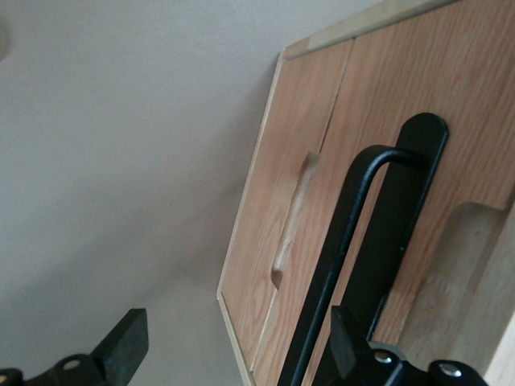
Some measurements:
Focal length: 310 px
How much lateral travel brings the tool tip in line with the shallow pale-wood top drawer @ (x=463, y=173)?
A: right by 10.5 centimetres B: left by 10.5 centimetres
Answer: A: right by 10.5 centimetres
